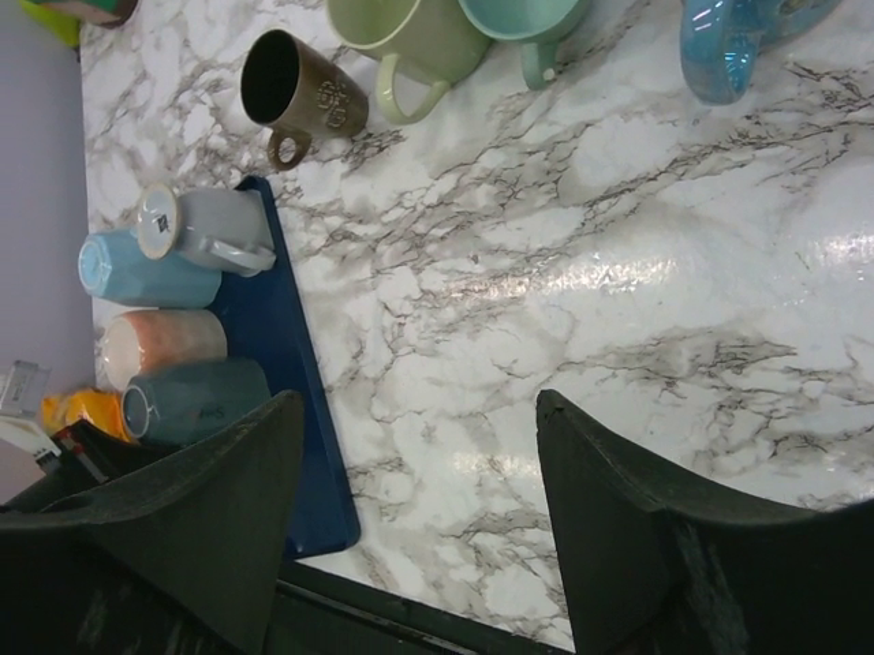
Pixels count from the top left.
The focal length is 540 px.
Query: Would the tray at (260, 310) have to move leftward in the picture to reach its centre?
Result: no
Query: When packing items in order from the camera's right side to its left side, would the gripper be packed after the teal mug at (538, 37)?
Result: yes
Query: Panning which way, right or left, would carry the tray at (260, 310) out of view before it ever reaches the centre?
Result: right
